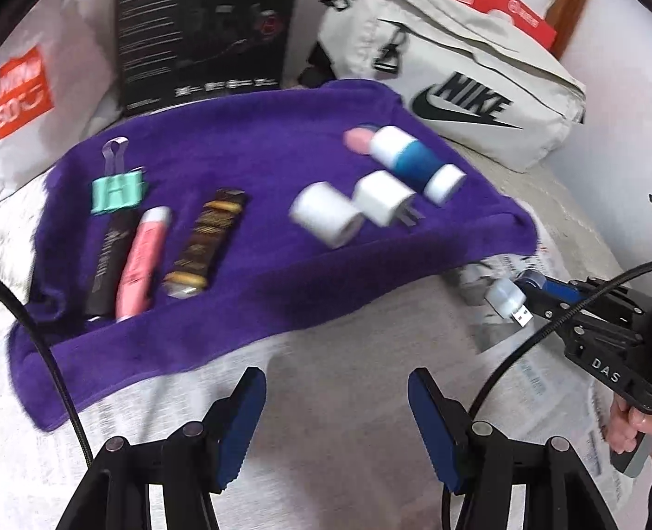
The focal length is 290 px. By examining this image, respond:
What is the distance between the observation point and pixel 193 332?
11.0 cm

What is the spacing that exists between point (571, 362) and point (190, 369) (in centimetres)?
26.2

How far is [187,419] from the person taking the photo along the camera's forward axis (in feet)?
0.353

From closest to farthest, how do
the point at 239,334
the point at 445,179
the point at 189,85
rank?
the point at 239,334 → the point at 445,179 → the point at 189,85

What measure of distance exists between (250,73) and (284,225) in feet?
0.830

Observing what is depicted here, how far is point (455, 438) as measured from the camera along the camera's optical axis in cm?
6.3

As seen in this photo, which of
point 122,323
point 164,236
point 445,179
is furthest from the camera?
point 445,179

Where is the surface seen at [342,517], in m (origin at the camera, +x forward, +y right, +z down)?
(0.089, 0.006, 0.111)

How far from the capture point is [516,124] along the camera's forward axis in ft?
0.867

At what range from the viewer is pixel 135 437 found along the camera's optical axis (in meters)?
0.095

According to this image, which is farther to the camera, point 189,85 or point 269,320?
point 189,85

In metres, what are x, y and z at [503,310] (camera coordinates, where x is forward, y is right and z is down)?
(0.163, 0.120, 0.028)

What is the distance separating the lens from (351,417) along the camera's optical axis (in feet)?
0.396

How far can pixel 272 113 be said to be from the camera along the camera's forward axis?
0.243m

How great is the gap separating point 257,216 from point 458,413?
0.512 ft

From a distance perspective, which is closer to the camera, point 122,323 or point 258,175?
point 122,323

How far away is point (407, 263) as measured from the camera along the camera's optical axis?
0.497ft

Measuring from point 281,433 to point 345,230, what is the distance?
11.1 cm

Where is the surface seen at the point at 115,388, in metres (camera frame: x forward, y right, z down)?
(0.105, -0.109, 0.058)

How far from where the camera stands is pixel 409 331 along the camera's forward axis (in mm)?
153

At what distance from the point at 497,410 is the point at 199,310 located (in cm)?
16.7

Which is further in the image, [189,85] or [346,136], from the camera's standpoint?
[189,85]

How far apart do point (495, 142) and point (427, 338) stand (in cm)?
29.1
